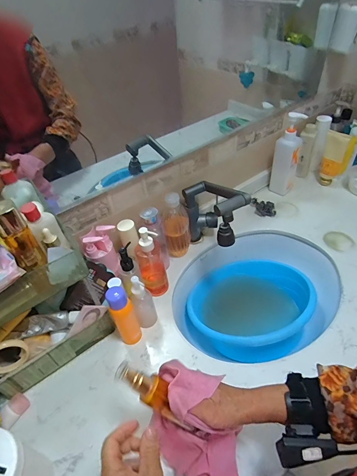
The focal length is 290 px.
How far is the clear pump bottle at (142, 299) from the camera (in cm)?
63.0
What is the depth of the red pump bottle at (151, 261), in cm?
67.9
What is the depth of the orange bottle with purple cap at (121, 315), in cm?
60.0
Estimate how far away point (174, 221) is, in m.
0.741
